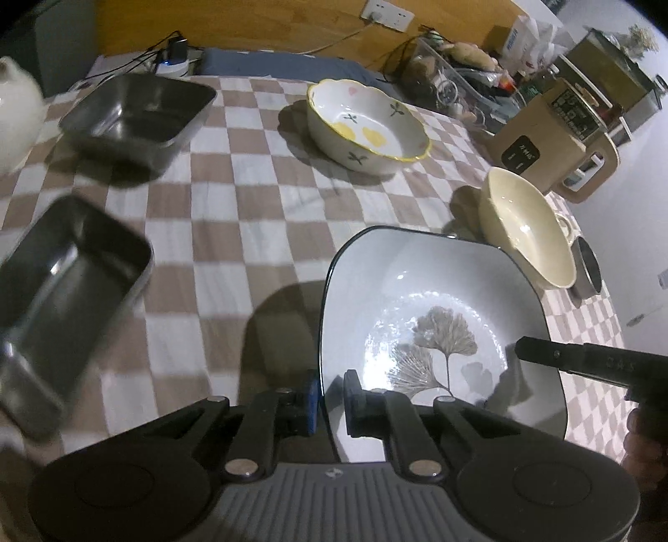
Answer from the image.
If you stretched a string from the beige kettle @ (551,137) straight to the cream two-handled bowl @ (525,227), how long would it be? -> about 17.1cm
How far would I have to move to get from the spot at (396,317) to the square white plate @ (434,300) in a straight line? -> about 3.4cm
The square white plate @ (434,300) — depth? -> about 21.0cm
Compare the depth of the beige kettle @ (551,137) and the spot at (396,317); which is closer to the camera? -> the spot at (396,317)
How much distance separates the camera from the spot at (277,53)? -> about 68.3cm
